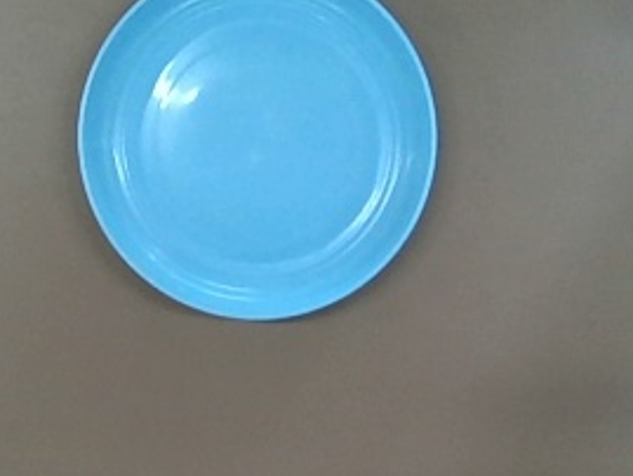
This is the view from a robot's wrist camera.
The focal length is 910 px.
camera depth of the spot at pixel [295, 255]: 21.0 inches
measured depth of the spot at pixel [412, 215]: 20.7 inches
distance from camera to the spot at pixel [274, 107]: 20.9 inches
